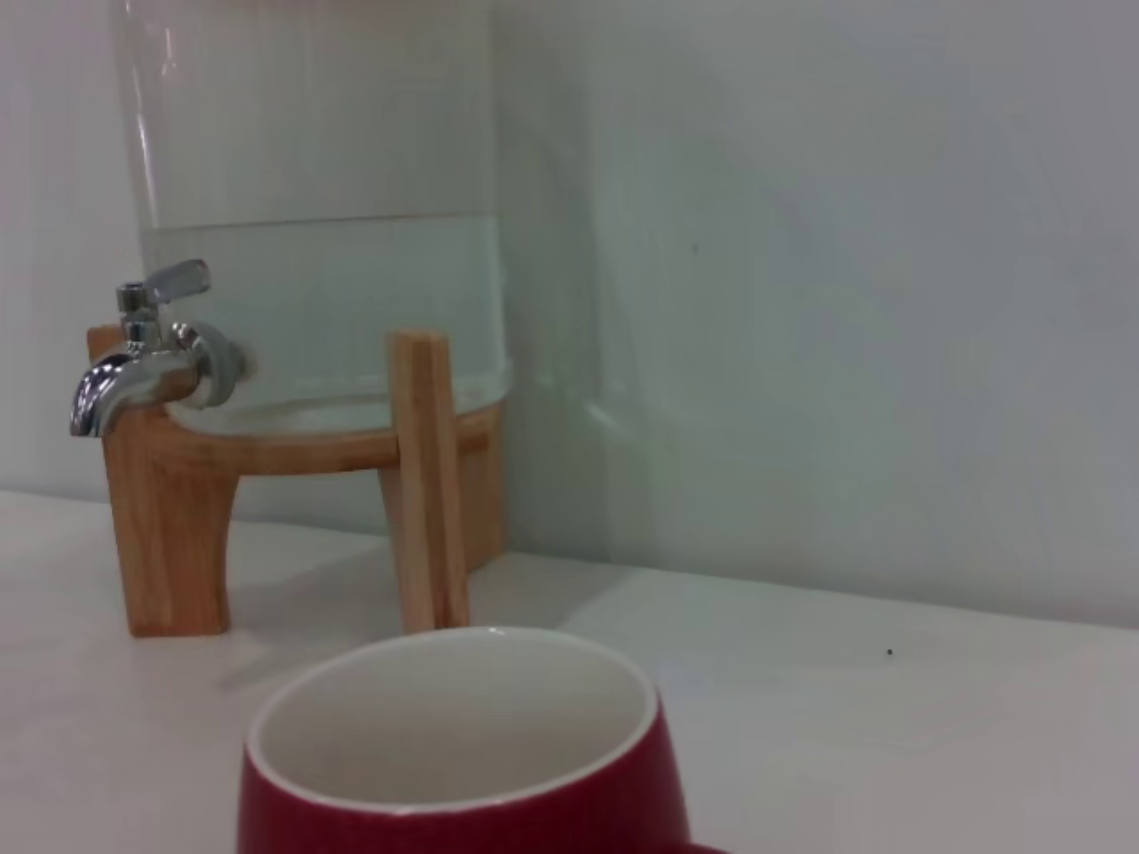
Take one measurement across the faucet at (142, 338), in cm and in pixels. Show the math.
True size ≈ 4.3 cm
Edges: (128, 285), (159, 400)
Size in pixels = √((159 − 128)² + (400 − 285)²) = 119 px
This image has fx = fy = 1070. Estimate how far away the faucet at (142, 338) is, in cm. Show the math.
Depth = focal length × true size / size in pixels = 1070 × 4.3 / 119 = 38.7 cm
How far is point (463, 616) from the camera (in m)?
0.412
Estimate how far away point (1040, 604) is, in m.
0.485
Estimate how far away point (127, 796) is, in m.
0.376
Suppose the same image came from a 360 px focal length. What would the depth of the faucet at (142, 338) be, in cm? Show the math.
Depth = focal length × true size / size in pixels = 360 × 4.3 / 119 = 13.0 cm
